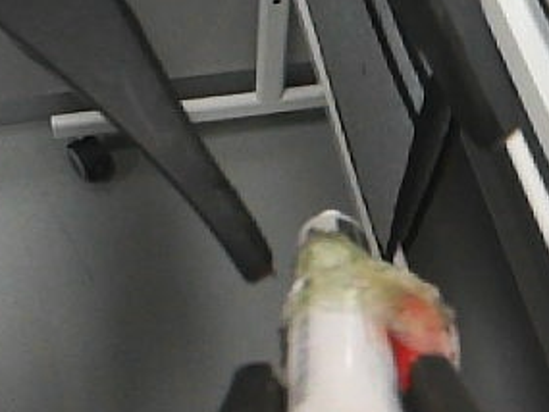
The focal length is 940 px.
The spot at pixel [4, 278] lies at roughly 128.3 cm from the camera.
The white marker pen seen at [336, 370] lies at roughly 10.6 cm from the camera.
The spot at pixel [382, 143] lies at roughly 70.4 cm from the camera.
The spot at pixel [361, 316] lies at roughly 12.5 cm from the camera.
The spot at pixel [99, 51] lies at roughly 17.5 cm from the camera.
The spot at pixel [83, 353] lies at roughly 123.1 cm from the camera.
